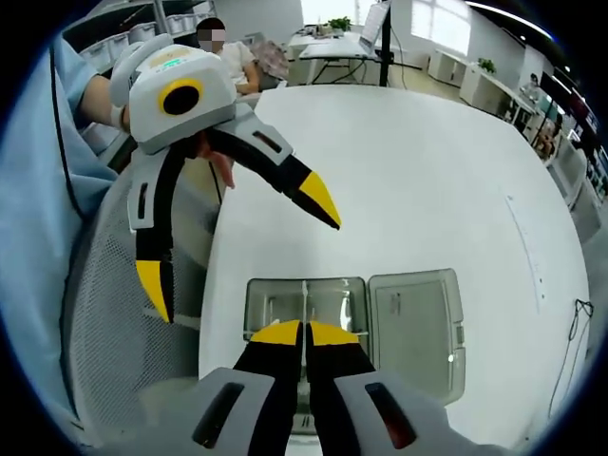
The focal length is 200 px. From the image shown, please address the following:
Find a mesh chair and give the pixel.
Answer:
(124, 314)

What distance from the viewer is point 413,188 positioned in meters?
0.29

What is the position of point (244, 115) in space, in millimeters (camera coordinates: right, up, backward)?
(-48, 94, -137)

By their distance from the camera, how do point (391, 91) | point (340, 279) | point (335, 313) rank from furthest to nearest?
point (391, 91) → point (335, 313) → point (340, 279)

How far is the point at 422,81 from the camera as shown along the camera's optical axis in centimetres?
233.9

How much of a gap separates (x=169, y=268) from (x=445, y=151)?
1.631 ft

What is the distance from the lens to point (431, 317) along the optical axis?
17.1 cm

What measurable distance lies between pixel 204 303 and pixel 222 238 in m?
0.10

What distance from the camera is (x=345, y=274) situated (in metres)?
0.23

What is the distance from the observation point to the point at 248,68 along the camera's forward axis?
94.0 centimetres

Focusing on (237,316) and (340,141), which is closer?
(237,316)

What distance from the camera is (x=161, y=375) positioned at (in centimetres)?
17.0

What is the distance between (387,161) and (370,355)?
30.3 cm

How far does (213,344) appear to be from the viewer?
7.88 inches

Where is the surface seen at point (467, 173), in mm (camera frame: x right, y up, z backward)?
(335, 122, -300)

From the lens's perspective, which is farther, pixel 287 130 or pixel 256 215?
pixel 287 130

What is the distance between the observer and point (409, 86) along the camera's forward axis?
211.4 centimetres
